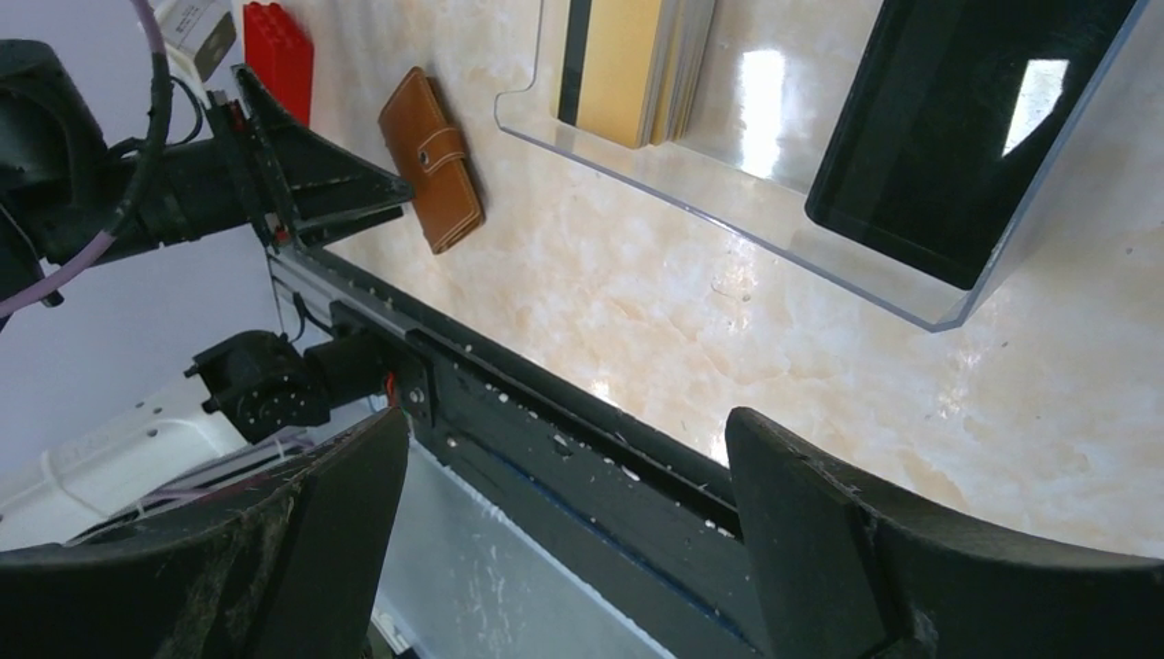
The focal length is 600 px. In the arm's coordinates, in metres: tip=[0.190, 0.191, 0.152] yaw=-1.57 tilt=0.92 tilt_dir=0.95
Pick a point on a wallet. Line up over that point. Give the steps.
Wallet: at (422, 137)
Spot straight below the gripper: (823, 296)
Offset right in the picture: about -0.275 m
Offset up in the picture: about 0.046 m
Picture right, in the arm's axes = (cos(yaw), sin(yaw)) = (cos(-1.57), sin(-1.57)) = (0.001, -1.000)
Picture up, in the arm's axes = (-sin(yaw), cos(yaw)) = (1.000, 0.001)
Move = offset right * picture right + offset up * picture up = -0.275 * (0.001, -1.000) + 0.046 * (1.000, 0.001) = (0.046, 0.275) m
New position = tip + move = (0.190, 0.191) + (0.046, 0.275) = (0.236, 0.466) m
Distance to move = sqrt(0.046^2 + 0.275^2) = 0.279 m
Lined up before moving (within 0.02 m)? 0.279 >= 0.02, so no
